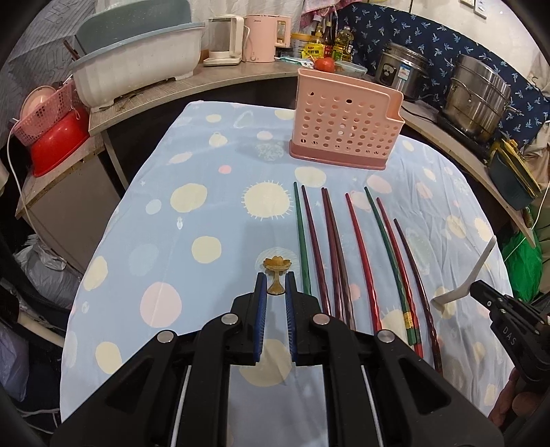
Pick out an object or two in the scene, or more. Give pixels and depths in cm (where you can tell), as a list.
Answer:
- small gold flower-shaped spoon [276,266]
- grey tub [138,68]: 35.2 cm
- dotted blue tablecloth [193,220]: 24.8 cm
- red bowl [55,141]
- pink perforated utensil holder [343,121]: 28.5 cm

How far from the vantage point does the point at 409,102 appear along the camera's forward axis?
2.359 feet

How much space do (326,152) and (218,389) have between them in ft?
1.153

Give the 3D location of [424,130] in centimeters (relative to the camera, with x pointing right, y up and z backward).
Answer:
(47.6, 29.5, -50.5)

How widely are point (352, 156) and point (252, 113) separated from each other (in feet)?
0.778

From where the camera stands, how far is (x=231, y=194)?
28.0 cm

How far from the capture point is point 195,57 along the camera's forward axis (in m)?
0.453

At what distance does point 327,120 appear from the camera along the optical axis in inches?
11.38

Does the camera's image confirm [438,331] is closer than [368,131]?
Yes

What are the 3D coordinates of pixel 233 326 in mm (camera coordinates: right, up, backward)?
(-15, -38, -69)

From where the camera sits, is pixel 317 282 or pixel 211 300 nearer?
pixel 211 300

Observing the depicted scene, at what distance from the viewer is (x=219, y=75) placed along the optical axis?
51.4 centimetres

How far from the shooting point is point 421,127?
0.517m

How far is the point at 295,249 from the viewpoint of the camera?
0.238 metres

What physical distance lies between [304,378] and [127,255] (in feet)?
0.756

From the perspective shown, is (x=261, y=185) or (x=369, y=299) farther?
(x=261, y=185)

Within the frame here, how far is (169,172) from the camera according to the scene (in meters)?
0.295

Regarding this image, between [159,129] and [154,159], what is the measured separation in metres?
0.245
